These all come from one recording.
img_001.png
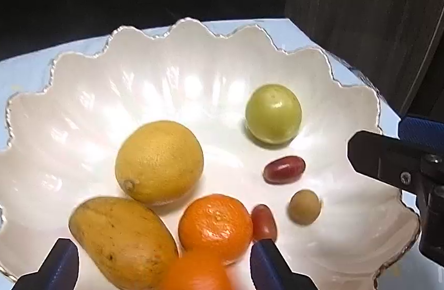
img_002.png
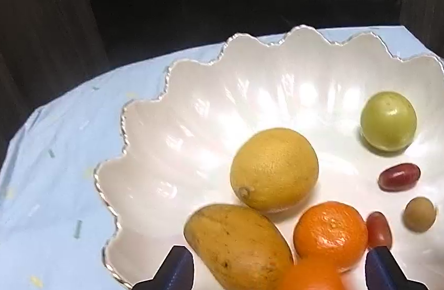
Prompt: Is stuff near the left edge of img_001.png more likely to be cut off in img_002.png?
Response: no

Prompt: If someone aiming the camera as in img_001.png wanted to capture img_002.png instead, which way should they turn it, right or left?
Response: left

